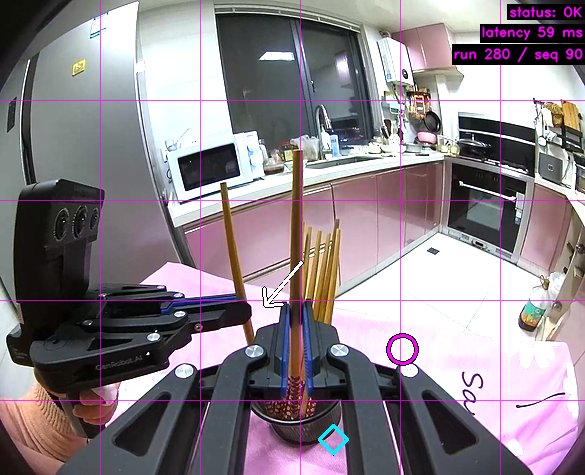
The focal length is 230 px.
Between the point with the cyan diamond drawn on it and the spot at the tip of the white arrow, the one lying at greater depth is the spot at the tip of the white arrow.
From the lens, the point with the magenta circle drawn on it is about 25.5 centimetres away.
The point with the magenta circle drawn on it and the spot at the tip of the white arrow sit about 23.3 centimetres from each other.
